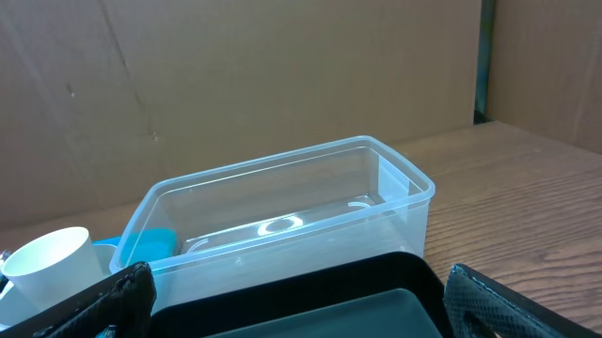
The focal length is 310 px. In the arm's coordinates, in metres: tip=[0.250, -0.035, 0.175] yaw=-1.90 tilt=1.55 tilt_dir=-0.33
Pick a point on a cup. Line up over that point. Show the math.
Cup: pixel (52, 263)
Spot straight below the gripper: below the picture
Gap right in the picture ≈ -0.261 m
Gap up in the picture ≈ 0.155 m
Picture right, in the arm's axes = (cos(yaw), sin(yaw)) = (cos(-1.90), sin(-1.90)) = (-0.323, -0.946)
Picture up, in the arm's axes = (-sin(yaw), cos(yaw)) = (0.946, -0.323)
Move = gap right × picture right + gap up × picture up = -0.261 × (-0.323, -0.946) + 0.155 × (0.946, -0.323) = (0.231, 0.197) m
Target = tip + move = (0.250, -0.035) + (0.231, 0.197) = (0.481, 0.162) m
Length of the move = √(0.231² + 0.197²) = 0.304 m
Lined up before the move (within 0.02 m)? 0.304 ≥ 0.02, so no
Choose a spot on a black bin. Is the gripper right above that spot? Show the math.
Black bin: pixel (328, 300)
Spot straight below the gripper: below the picture
Gap right in the picture ≈ -0.001 m
Gap up in the picture ≈ 0.145 m
Picture right, in the arm's axes = (cos(yaw), sin(yaw)) = (cos(-1.90), sin(-1.90)) = (-0.323, -0.946)
Picture up, in the arm's axes = (-sin(yaw), cos(yaw)) = (0.946, -0.323)
Move = gap right × picture right + gap up × picture up = -0.001 × (-0.323, -0.946) + 0.145 × (0.946, -0.323) = (0.137, -0.046) m
Target = tip + move = (0.250, -0.035) + (0.137, -0.046) = (0.387, -0.081) m
Length of the move = √(0.137² + (-0.046)²) = 0.145 m
Lined up (within 0.02 m)? 0.145 ≥ 0.02, so no
